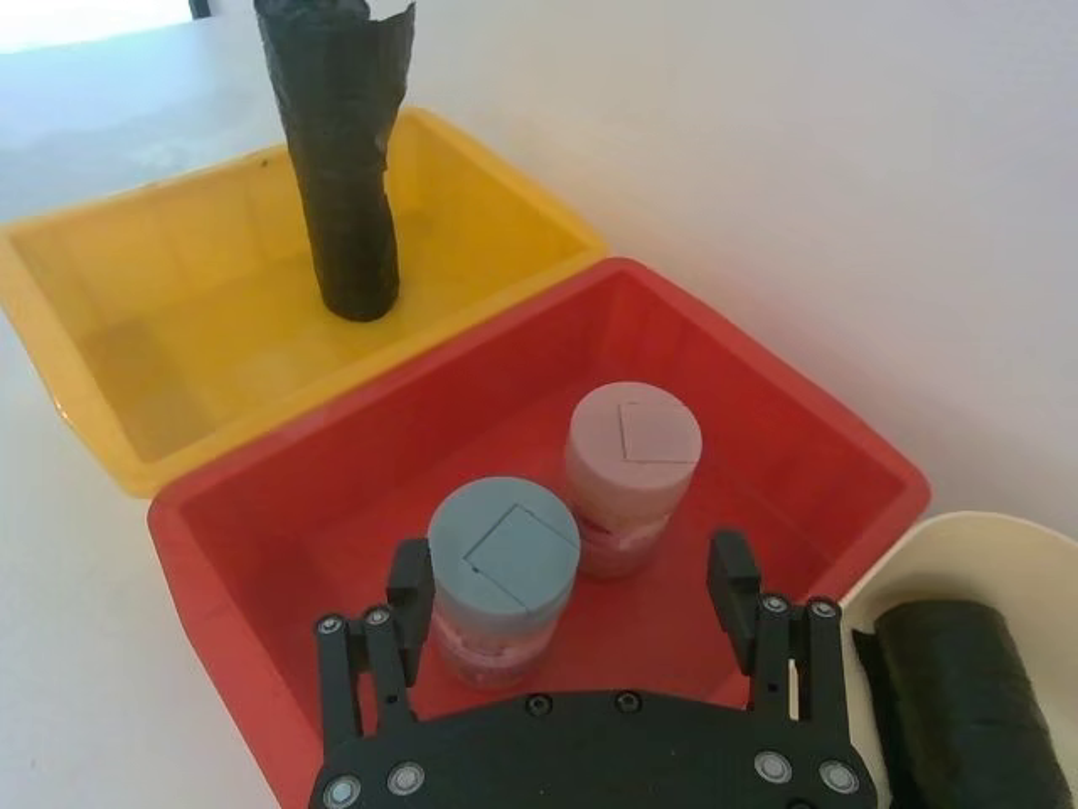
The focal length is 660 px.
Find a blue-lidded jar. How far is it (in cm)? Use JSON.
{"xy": [504, 565], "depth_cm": 20.7}
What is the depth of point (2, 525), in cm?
28.6
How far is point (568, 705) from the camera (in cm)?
11.0
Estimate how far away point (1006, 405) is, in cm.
28.6
